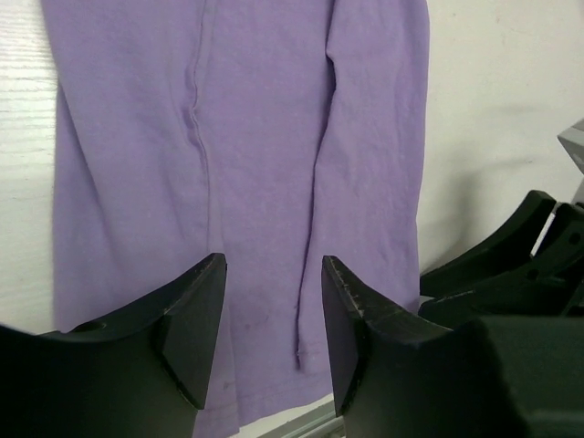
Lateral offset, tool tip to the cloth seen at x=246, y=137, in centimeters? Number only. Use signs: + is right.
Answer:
-1.9
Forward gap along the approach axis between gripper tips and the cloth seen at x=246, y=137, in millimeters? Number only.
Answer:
100
